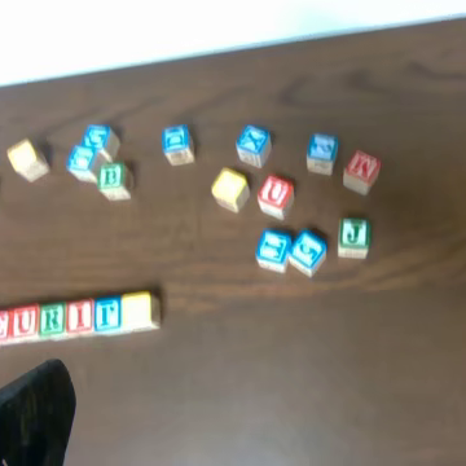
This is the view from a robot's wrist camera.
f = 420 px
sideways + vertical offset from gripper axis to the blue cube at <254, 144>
Left 23 millimetres, down 38 millimetres.
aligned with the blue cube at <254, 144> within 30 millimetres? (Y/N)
N.
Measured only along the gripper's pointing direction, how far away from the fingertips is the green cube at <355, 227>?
326 millimetres.
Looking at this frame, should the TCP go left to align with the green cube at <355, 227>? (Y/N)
N.
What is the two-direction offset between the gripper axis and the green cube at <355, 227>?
Right 84 millimetres, down 105 millimetres.
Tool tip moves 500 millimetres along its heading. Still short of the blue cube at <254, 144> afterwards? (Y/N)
N.
